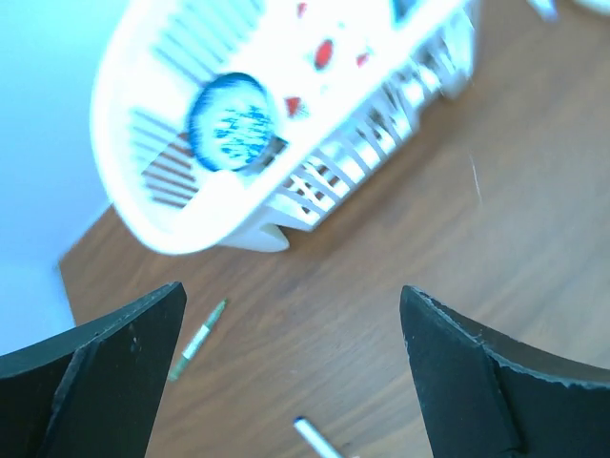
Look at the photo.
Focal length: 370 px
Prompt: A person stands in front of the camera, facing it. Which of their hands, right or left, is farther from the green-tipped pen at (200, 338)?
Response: left

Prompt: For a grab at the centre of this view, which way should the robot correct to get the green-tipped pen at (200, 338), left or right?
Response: left

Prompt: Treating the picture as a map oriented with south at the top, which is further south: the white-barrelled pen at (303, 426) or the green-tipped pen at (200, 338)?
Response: the green-tipped pen

